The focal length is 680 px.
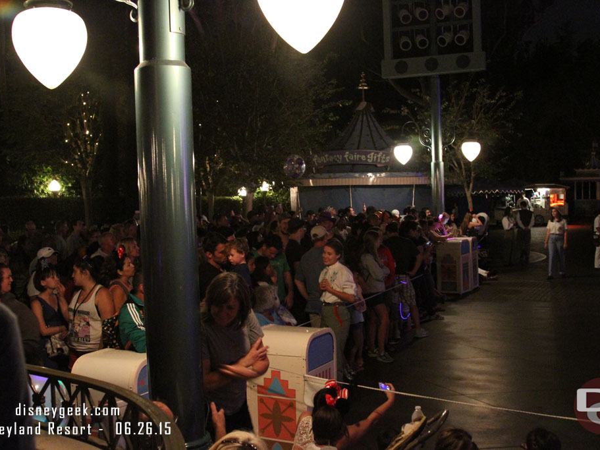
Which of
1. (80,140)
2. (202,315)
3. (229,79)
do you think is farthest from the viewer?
(80,140)

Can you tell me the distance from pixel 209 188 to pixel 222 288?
20682 millimetres

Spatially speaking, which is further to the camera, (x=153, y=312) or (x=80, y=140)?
(x=80, y=140)

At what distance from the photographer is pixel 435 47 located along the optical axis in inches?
652

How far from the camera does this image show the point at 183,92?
3640mm

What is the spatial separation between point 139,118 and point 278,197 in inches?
1319

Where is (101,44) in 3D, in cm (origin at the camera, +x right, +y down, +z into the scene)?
(-719, -654, 2470)

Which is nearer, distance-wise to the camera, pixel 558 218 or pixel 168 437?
pixel 168 437

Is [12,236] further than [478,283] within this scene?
Yes

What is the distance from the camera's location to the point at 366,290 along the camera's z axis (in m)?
9.38

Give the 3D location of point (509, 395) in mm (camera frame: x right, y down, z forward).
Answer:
(2276, 1854, 7407)

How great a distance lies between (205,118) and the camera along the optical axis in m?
22.2

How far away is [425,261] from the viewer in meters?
12.1

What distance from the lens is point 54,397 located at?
3261 mm

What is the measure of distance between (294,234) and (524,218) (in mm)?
12204

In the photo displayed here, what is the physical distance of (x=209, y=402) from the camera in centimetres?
416

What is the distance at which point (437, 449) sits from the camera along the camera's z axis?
3.37 meters

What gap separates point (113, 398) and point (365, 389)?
5.21 m

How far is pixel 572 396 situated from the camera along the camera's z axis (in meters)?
7.31

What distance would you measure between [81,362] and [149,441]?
203 cm

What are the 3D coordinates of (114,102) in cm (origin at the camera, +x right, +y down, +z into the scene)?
(-611, -403, 2242)

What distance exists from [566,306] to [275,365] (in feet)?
30.8

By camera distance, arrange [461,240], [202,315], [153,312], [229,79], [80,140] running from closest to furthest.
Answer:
[153,312] < [202,315] < [461,240] < [229,79] < [80,140]
